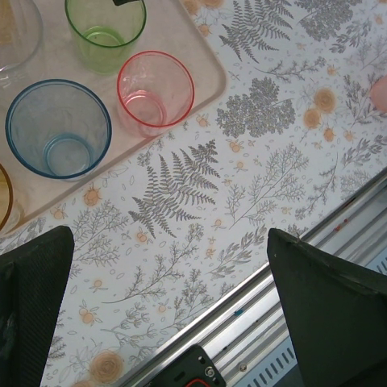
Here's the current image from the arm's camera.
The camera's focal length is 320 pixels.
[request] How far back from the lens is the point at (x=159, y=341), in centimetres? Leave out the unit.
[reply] 40.3
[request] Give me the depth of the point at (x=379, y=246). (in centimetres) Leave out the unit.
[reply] 53.0
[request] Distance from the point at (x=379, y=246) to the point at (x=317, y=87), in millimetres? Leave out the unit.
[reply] 273
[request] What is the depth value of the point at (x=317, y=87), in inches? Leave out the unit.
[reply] 20.3
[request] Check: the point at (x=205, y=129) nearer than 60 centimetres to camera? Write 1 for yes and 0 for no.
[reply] 1
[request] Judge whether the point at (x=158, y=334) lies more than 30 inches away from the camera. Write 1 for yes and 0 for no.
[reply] 0
